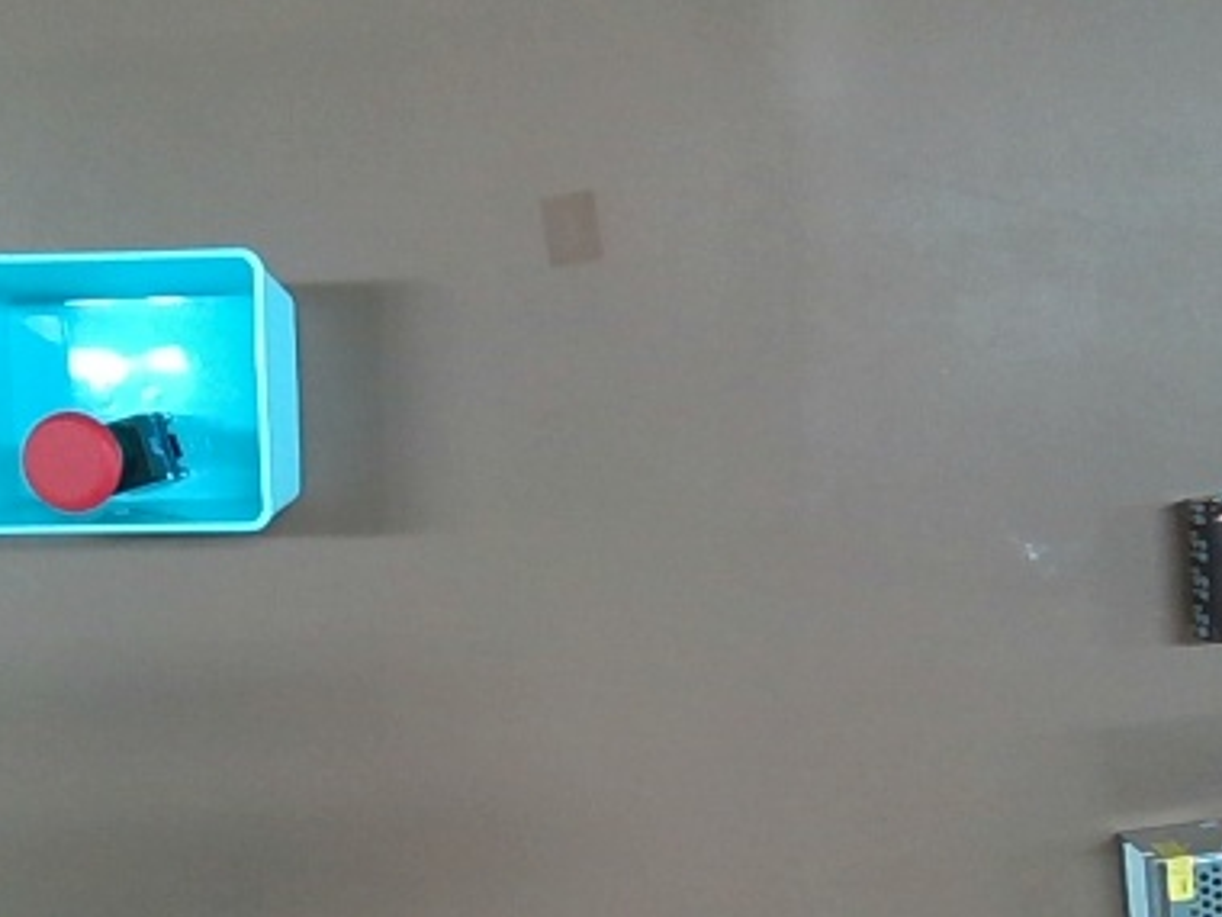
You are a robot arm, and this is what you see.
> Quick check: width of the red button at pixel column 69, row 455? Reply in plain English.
For the red button at pixel column 69, row 455, the width is 3.6 cm.
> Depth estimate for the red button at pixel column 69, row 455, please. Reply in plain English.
Measured from the camera, the red button at pixel column 69, row 455 is 47.3 cm away.
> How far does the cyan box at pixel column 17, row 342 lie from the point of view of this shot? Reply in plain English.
The cyan box at pixel column 17, row 342 sits 54.6 cm from the camera.
